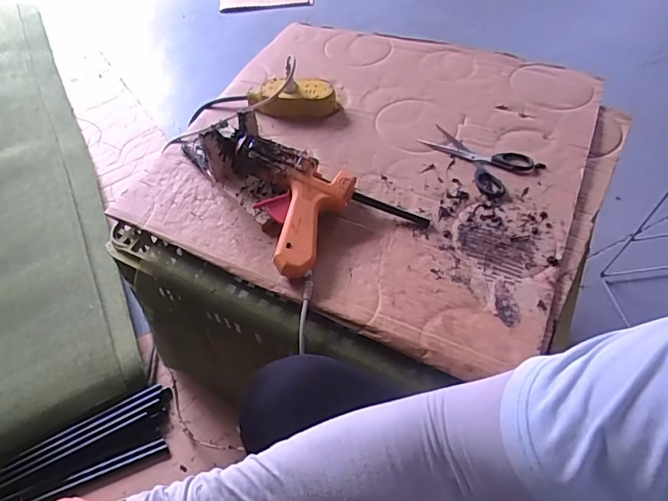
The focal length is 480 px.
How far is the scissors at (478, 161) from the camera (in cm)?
66.0
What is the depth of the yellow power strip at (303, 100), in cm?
74.0
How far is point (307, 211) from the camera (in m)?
0.568
